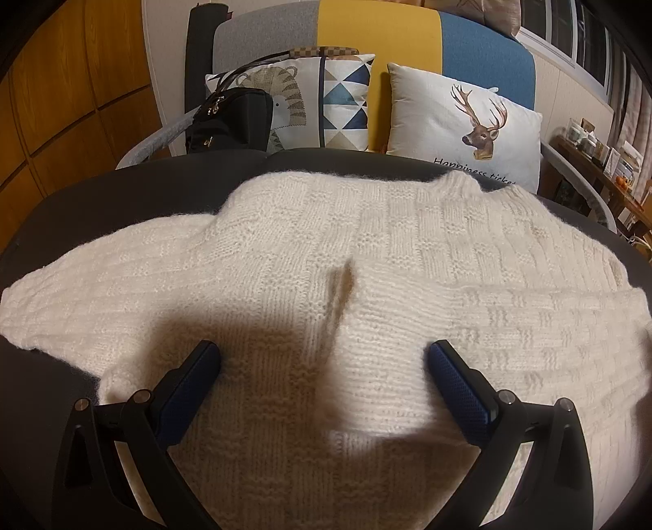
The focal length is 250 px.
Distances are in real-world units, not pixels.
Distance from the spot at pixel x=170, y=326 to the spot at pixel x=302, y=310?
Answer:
about 7 cm
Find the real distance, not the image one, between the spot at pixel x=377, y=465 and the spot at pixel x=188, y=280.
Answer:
about 14 cm
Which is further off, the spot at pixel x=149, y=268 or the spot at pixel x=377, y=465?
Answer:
the spot at pixel x=149, y=268
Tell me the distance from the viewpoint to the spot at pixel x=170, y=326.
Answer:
about 12 cm
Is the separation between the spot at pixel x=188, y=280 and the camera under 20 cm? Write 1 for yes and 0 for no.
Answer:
1
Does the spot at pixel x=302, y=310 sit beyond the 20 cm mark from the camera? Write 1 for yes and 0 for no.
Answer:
0
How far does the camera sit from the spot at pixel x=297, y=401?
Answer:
about 10 cm
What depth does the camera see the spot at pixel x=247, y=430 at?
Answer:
about 9 cm
